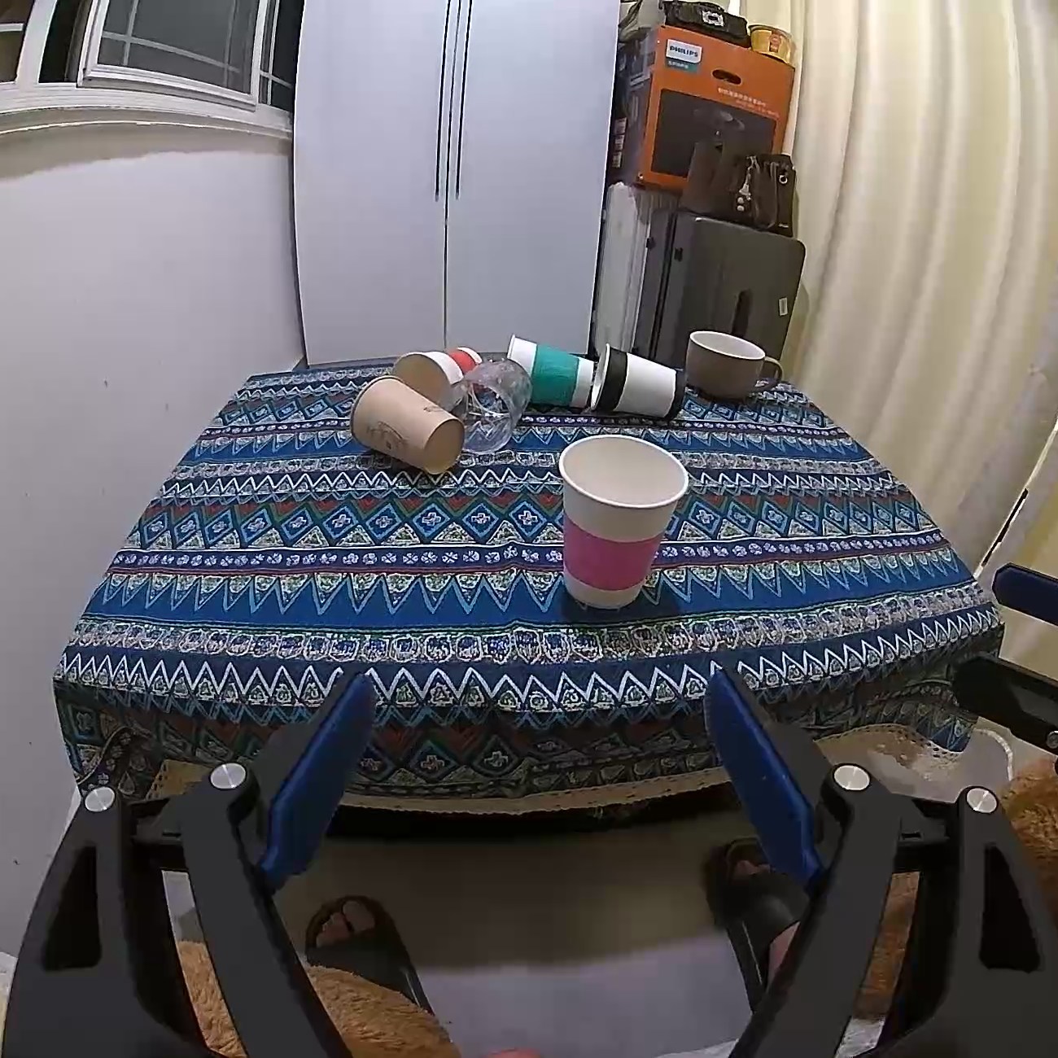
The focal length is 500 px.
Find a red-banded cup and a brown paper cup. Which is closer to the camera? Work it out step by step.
Red-banded cup: at (623, 487), depth ≈ 29.3 cm
Brown paper cup: at (393, 420), depth ≈ 39.4 cm
Compare the depths: 29.3 < 39.4
Closer to the camera: red-banded cup
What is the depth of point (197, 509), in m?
0.368
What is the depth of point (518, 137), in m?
1.174
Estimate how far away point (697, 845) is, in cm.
56.2
